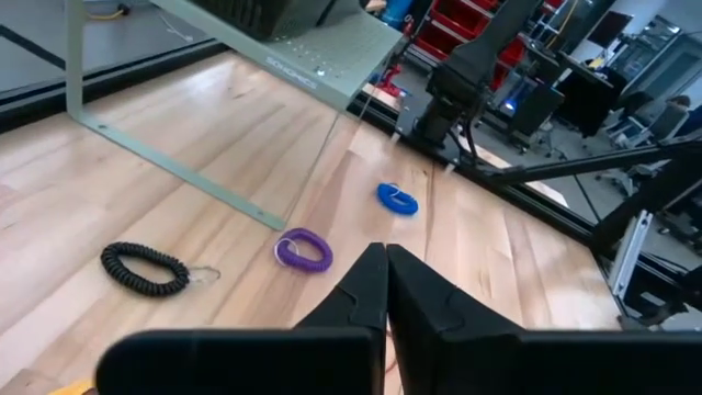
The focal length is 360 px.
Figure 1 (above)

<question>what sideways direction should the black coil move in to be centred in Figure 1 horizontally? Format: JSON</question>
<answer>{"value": "right"}</answer>
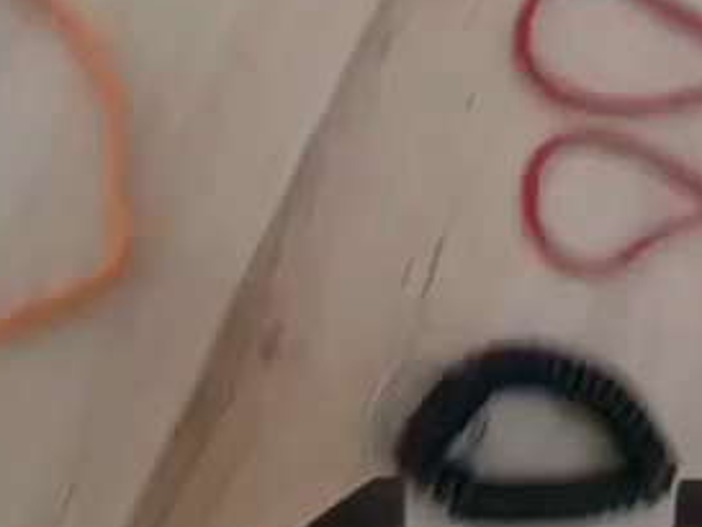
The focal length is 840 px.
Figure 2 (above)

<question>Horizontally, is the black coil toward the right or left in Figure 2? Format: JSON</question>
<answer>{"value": "right"}</answer>
